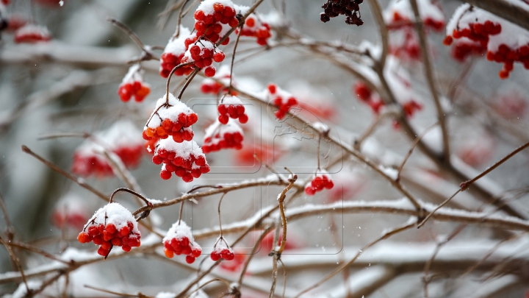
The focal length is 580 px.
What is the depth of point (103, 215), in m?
0.50
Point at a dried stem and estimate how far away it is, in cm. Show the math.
Position in the image: (65, 174)
Edge pixels: (22, 147), (106, 199)
Size in the image = sqrt((106 - 22)^2 + (199 - 147)^2) = 99 px
Real size: about 11.0 cm
Depth = focal length * real size / size in the image = 580 * 11.0 / 99 = 64.4 cm
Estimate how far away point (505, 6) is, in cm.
58.1
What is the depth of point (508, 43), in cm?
60.4
